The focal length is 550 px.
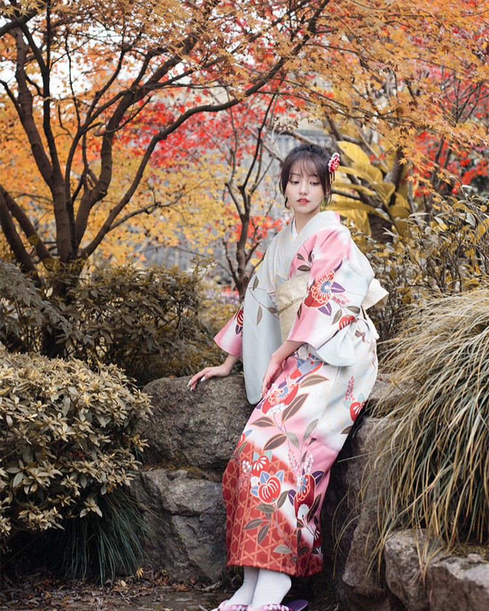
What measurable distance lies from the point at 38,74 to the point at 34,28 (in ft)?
4.45

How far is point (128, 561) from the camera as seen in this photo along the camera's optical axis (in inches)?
110

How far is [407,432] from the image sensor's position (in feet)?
6.39

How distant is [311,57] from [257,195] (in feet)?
11.6

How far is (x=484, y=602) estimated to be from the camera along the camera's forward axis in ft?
4.85

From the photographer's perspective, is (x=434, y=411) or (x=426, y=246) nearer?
(x=434, y=411)

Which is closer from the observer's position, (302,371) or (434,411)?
(434,411)

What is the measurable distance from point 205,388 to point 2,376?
102 centimetres

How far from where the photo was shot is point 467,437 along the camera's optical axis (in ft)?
5.84

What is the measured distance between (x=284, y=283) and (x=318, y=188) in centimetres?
48

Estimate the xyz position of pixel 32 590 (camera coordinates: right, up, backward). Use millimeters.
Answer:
(-1018, -1366, -2627)

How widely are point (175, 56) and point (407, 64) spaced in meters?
1.49

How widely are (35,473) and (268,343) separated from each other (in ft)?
3.99

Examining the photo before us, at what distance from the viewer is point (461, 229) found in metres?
3.50

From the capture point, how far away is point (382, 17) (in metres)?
3.23

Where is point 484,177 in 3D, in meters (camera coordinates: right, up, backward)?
(4.35, 2.33, -9.95)

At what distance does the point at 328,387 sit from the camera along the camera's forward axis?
7.71ft

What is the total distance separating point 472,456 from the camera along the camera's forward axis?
66.2 inches

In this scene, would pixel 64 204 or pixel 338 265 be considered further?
pixel 64 204

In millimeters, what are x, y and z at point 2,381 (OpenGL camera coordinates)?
(-1079, -341, -2447)

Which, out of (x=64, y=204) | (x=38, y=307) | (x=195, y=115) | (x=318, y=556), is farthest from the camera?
(x=195, y=115)

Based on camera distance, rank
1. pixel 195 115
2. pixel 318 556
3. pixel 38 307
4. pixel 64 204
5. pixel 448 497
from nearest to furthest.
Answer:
pixel 448 497, pixel 318 556, pixel 38 307, pixel 64 204, pixel 195 115

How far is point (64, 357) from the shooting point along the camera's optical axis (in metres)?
3.96
